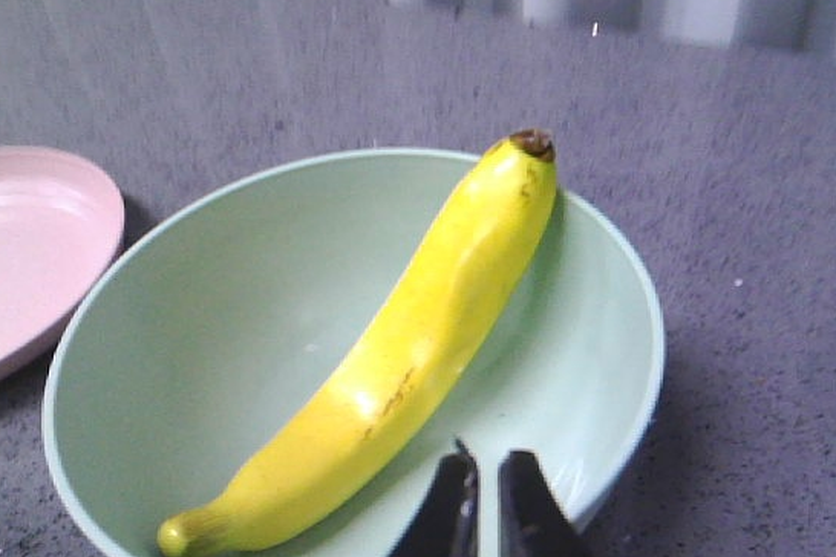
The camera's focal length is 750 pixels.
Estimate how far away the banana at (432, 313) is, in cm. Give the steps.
True span ≈ 17.7 cm
Opposite edges: (226, 550), (555, 172)
Span in the image = √((555 − 226)² + (550 − 172)²) = 501 px
Distance = focal length × true span ÷ span in the image = 750 × 17.7 ÷ 501 = 26.5 cm
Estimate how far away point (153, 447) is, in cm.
26.7
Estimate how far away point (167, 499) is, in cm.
25.9
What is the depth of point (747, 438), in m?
0.322
